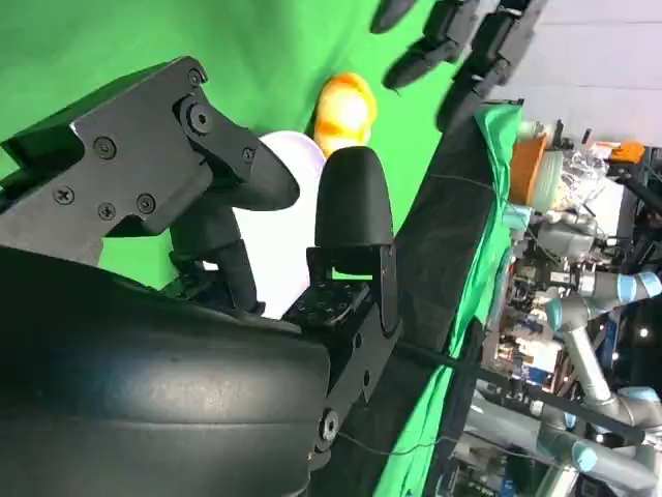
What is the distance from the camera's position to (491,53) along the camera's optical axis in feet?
0.928

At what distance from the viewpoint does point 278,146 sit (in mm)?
354

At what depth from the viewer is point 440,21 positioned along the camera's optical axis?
279mm

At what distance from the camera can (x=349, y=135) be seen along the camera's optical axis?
15.84 inches

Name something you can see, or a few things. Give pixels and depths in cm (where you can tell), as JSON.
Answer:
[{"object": "plate", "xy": [284, 223], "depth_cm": 40.4}, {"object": "bread", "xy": [344, 112]}]

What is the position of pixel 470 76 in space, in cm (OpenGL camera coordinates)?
(10.1, 12.9, -29.4)

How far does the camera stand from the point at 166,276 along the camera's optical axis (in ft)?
0.974

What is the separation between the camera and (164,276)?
296mm

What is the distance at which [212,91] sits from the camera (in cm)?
28.8

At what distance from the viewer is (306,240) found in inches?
17.41
